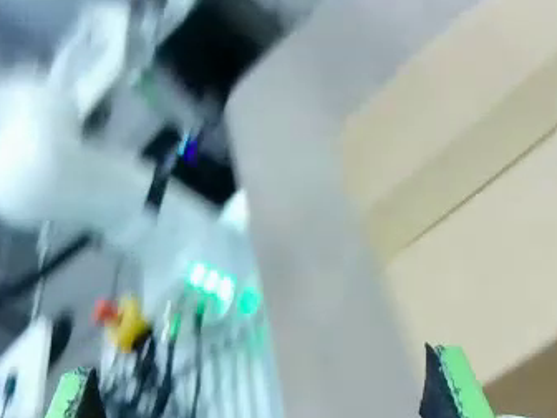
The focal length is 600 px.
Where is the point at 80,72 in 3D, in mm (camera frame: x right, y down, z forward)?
(-671, -473, 1963)

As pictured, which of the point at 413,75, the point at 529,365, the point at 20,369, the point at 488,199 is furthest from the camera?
the point at 20,369

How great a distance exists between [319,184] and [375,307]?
17.6 cm

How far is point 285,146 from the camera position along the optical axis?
702 millimetres

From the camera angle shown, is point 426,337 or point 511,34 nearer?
point 426,337

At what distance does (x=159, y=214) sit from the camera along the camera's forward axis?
0.76 m

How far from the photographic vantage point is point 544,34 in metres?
0.34

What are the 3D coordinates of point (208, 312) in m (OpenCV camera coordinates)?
(-0.096, 0.142, 0.820)

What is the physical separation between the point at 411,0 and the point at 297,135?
0.687 feet

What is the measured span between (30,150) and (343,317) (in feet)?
1.25

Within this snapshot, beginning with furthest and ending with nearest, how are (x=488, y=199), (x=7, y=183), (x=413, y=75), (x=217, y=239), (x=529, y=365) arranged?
(x=217, y=239) → (x=7, y=183) → (x=413, y=75) → (x=488, y=199) → (x=529, y=365)

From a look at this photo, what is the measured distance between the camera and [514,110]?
0.34 meters

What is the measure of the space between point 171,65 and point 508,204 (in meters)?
1.51

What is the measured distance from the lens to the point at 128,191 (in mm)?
730

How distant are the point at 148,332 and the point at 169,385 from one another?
115 millimetres

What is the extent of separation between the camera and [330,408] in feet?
1.51

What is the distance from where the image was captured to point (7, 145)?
62.7 centimetres

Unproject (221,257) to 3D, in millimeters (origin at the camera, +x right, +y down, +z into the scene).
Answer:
(-77, 66, 811)

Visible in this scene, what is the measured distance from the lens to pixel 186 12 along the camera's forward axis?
160.4cm

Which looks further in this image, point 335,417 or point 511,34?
point 335,417

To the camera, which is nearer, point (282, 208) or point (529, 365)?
point (529, 365)

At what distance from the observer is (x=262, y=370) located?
2.389ft

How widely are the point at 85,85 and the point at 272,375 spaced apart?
1362 millimetres
